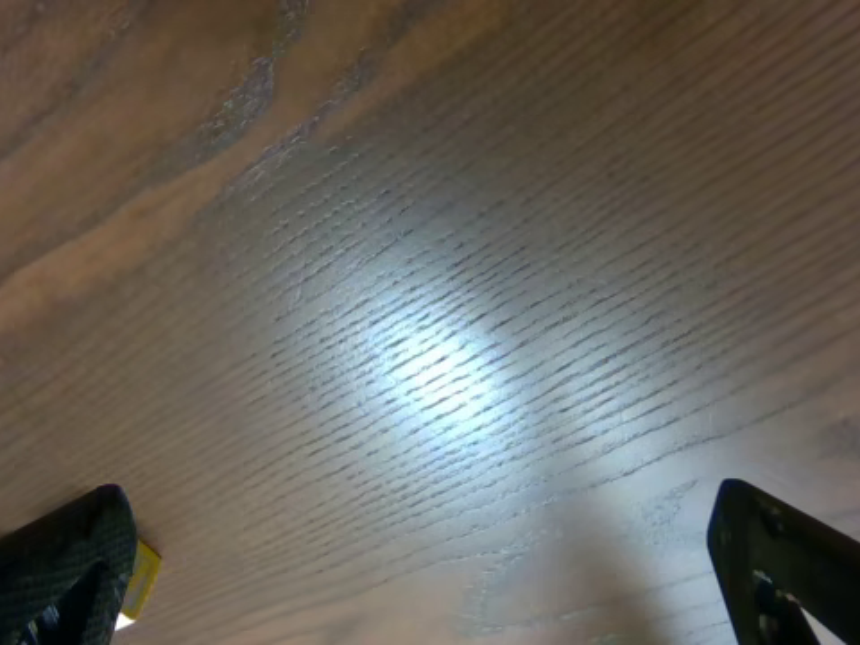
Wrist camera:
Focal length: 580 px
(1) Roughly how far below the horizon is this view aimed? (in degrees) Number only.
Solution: 62
